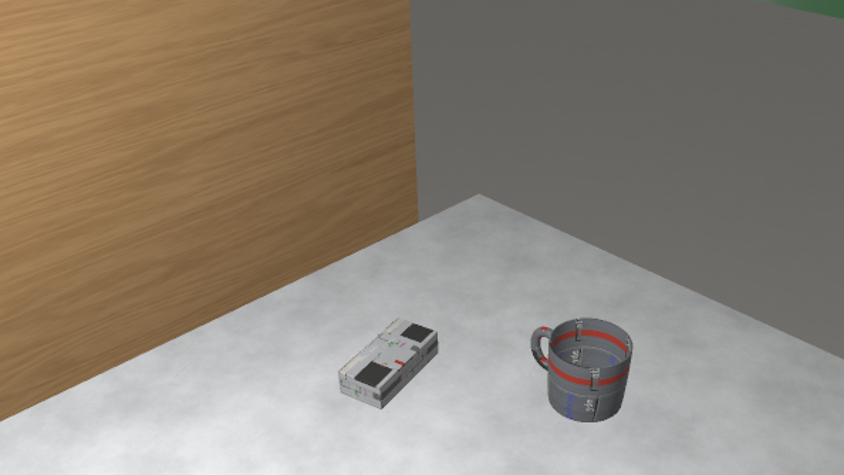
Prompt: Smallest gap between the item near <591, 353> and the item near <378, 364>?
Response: 100 mm.

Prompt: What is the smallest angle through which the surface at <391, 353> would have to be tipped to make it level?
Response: 0°.

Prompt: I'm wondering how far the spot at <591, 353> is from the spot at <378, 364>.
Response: 214 mm.

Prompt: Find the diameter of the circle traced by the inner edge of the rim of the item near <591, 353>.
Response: 76 mm.

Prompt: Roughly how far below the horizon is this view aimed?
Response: 30°.

